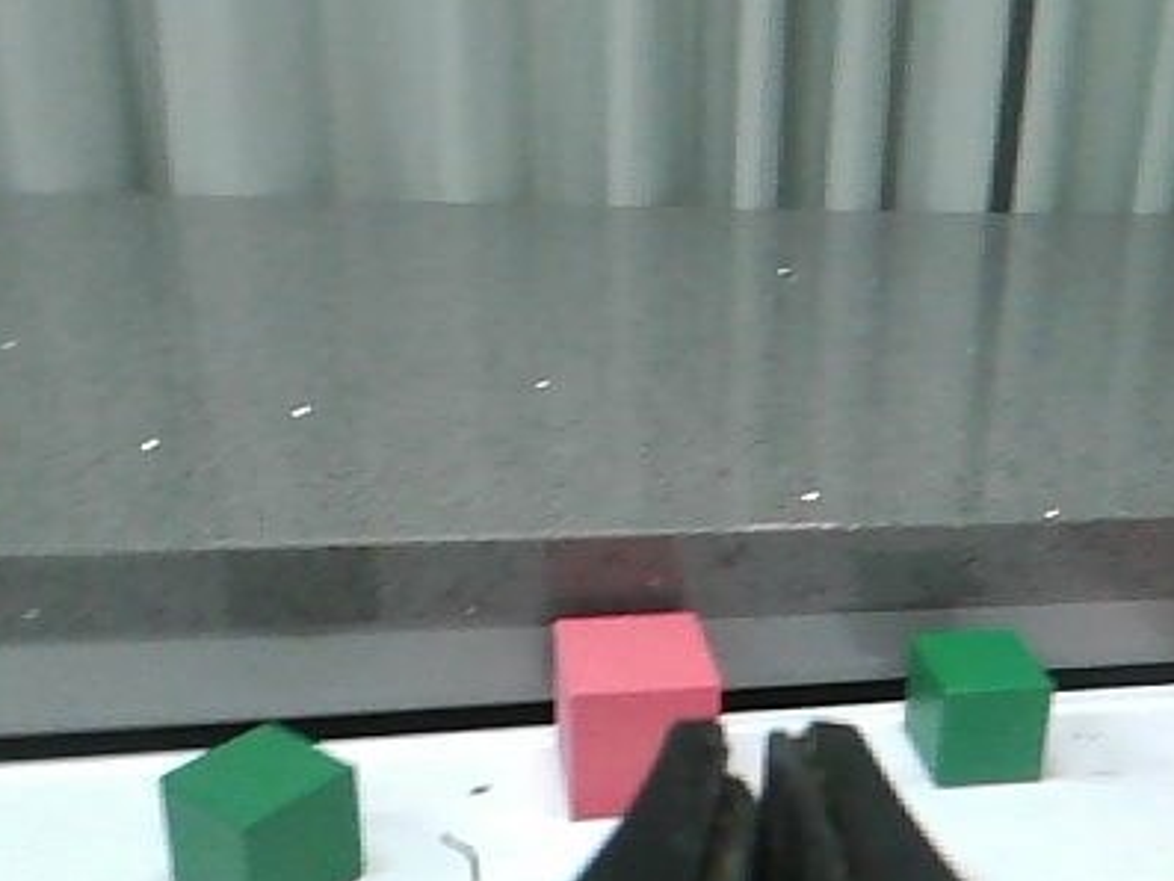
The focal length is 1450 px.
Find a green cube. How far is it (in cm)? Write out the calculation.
Location: (261, 811)
Endpoints: (172, 875), (352, 785)
Apparent span = √((352 − 172)² + (875 − 785)²) = 201 px
Physical span ≈ 7.1 cm
Distance from the camera = focal length × physical span / apparent span = 1450 × 7.1 / 201 = 51.2 cm
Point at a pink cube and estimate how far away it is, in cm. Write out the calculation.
Location: (637, 678)
Endpoints: (557, 719), (719, 710)
Apparent span = √((719 − 557)² + (719 − 710)²) = 162 px
Physical span ≈ 6.4 cm
Distance from the camera = focal length × physical span / apparent span = 1450 × 6.4 / 162 = 57.3 cm
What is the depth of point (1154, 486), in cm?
69.1
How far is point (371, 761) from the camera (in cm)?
60.9
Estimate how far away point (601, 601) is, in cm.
62.2
